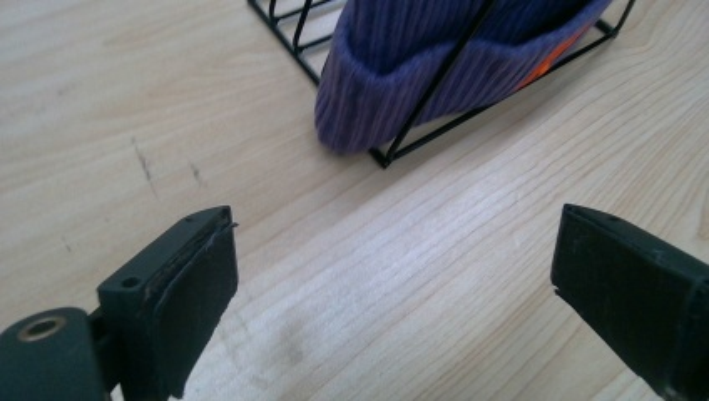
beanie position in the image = (435, 67)
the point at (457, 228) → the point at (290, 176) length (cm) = 9
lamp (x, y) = Lamp not visible
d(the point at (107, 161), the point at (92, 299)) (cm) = 7
